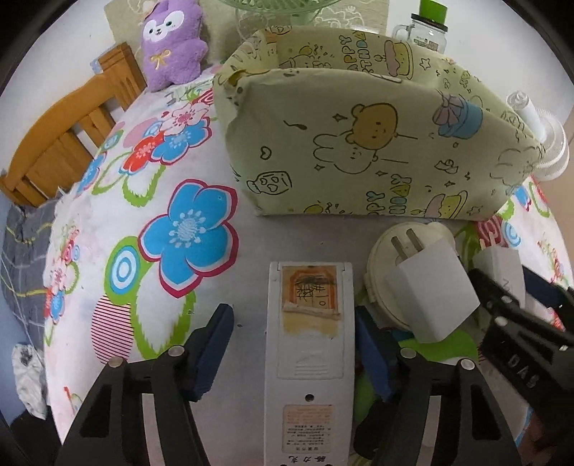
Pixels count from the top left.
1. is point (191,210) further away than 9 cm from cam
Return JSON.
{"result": true}
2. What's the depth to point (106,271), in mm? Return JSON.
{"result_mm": 141}
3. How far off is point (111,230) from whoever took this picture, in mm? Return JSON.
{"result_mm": 158}
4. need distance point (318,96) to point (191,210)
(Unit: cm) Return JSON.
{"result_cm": 13}
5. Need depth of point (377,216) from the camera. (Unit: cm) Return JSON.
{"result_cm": 15}
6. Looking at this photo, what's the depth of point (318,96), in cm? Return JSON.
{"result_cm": 6}
